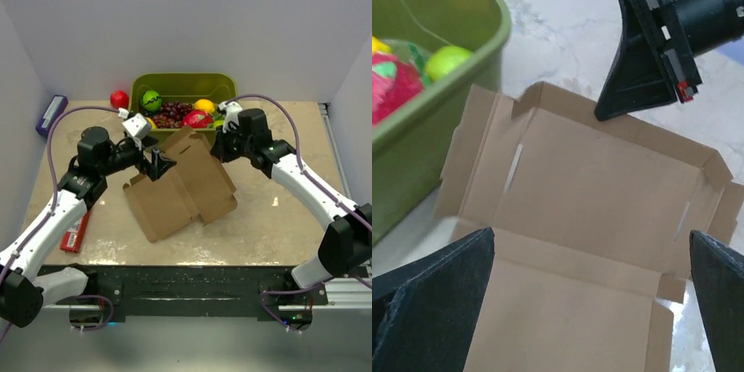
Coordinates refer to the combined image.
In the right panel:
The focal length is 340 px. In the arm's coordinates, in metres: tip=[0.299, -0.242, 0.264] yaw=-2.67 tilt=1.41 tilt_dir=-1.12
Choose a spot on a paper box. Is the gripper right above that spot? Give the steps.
Paper box: at (586, 196)
Spot straight below the gripper: (560, 325)
Error right in the picture ≈ 0.015 m
Error up in the picture ≈ 0.115 m
Picture right, in the arm's axes = (cos(yaw), sin(yaw)) = (cos(-2.67), sin(-2.67)) = (-0.891, -0.454)
Picture up, in the arm's axes = (-sin(yaw), cos(yaw)) = (0.454, -0.891)
Move = error right · picture right + error up · picture up = 0.015 · (-0.891, -0.454) + 0.115 · (0.454, -0.891) = (0.039, -0.109) m
Target = tip + move = (0.299, -0.242) + (0.039, -0.109) = (0.338, -0.351) m
Distance to move = √(0.039² + (-0.109)²) = 0.116 m
Lined up (within 0.02 m)? 0.116 ≥ 0.02, so no
